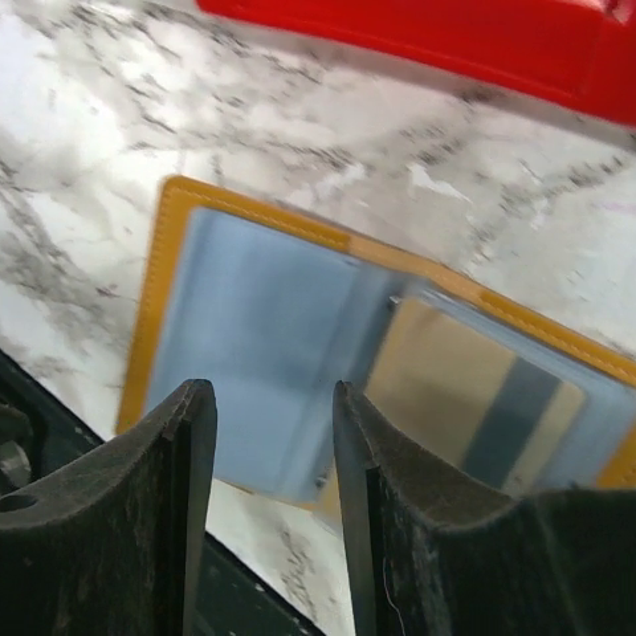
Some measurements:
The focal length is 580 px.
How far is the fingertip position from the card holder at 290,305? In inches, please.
About 1.4 in.
